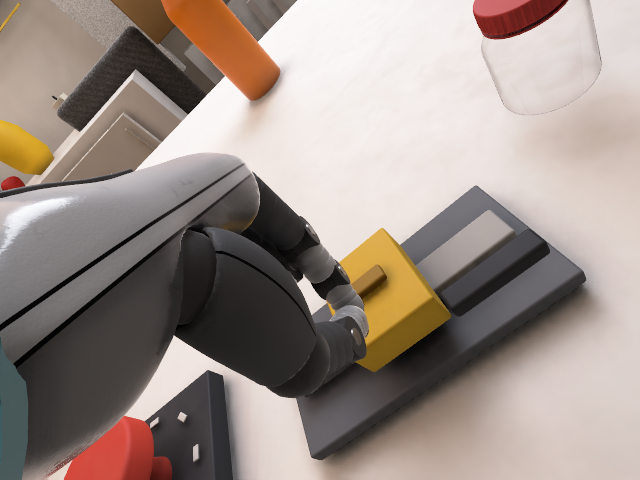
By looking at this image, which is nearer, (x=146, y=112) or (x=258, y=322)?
(x=258, y=322)

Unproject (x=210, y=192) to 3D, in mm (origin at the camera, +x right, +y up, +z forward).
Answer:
(-29, 13, 101)

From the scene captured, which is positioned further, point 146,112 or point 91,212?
point 146,112

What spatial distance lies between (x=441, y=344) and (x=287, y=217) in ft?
0.454

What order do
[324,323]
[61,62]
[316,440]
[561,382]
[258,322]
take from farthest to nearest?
[61,62], [316,440], [561,382], [324,323], [258,322]

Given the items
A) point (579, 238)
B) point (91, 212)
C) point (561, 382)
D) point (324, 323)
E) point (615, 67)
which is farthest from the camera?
point (615, 67)

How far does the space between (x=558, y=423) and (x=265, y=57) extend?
2.282ft

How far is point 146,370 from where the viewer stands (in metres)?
0.069

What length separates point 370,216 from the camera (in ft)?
1.174

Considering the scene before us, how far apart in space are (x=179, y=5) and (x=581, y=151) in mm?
612

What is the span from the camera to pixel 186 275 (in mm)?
80

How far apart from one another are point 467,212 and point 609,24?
0.199m

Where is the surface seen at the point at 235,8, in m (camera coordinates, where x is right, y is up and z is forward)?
(-0.470, 1.288, 2.102)

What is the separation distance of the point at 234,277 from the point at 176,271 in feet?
0.046

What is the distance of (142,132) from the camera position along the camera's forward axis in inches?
59.08

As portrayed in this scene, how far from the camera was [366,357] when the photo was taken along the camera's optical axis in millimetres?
221

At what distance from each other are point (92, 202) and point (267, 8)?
97.12 inches

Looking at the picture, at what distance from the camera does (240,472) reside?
0.974 feet

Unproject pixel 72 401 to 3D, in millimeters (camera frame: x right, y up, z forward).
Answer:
(-36, -24, 56)

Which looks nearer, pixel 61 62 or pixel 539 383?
pixel 539 383

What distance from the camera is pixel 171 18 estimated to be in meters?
0.623

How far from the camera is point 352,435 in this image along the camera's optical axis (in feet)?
0.797

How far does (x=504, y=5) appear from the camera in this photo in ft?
0.811
